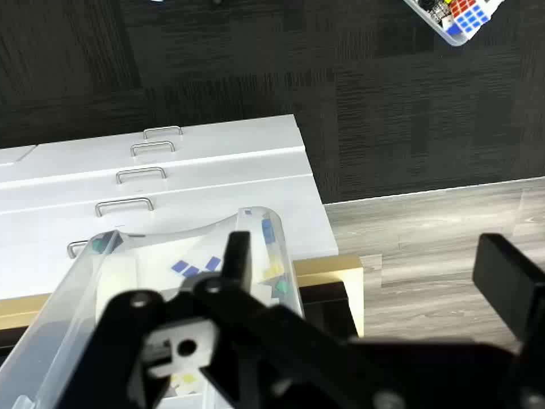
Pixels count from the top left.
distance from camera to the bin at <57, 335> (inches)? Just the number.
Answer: 13.8
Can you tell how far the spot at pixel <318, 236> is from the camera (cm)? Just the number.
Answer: 68.3
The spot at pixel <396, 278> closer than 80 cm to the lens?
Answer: No.
